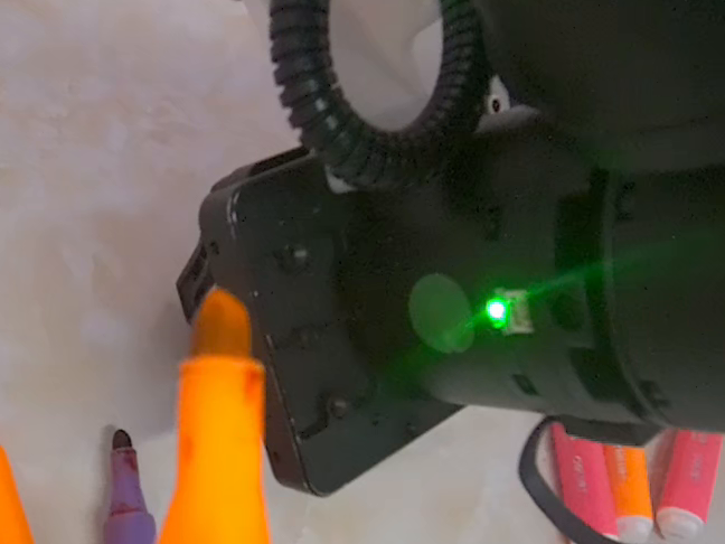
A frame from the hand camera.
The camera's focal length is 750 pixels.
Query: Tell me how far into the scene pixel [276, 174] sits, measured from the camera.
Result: About 15 cm
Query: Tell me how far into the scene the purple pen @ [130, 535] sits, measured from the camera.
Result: About 19 cm
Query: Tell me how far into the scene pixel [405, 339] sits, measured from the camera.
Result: About 16 cm
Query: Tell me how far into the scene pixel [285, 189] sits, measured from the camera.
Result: About 16 cm
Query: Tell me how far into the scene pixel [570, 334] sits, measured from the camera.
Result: About 13 cm
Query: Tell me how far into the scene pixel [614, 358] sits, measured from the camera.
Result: About 13 cm
